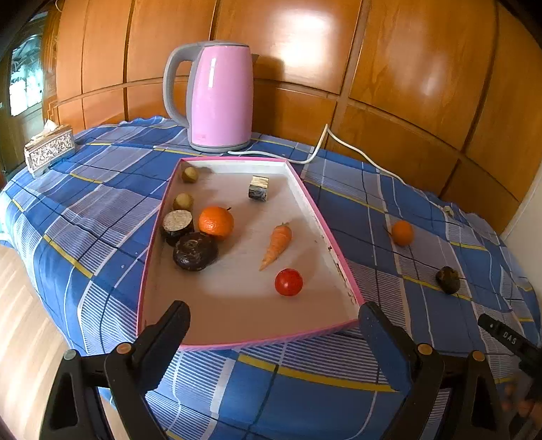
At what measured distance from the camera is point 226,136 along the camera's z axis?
0.415m

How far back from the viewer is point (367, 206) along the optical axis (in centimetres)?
36.9

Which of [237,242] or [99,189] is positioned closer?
[237,242]

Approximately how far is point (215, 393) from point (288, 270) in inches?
5.02

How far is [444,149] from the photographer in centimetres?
43.8

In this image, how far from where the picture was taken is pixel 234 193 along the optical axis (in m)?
0.315

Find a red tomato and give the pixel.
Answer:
(288,282)

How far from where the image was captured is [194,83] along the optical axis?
347 mm

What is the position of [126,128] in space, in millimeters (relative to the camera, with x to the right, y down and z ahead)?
(-488, -323, 570)

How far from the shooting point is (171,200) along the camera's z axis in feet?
0.868

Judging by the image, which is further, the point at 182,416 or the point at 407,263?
the point at 407,263

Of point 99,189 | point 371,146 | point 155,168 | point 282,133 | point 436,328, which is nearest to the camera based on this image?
point 436,328

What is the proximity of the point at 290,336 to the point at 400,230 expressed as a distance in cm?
25.0

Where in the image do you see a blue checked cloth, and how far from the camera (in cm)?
(364, 389), 13.0 cm

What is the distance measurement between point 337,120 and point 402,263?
0.403 metres

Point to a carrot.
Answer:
(277, 244)

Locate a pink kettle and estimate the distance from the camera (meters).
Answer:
[220,99], 0.367 meters

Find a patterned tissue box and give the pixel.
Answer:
(49,151)

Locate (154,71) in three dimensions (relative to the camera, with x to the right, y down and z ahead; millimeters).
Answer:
(-386, -509, 525)

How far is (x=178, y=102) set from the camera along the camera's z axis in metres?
0.580

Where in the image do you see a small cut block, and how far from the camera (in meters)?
[258, 188], 0.290 meters

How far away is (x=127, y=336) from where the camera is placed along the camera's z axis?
141 mm

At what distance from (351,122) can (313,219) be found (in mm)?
379
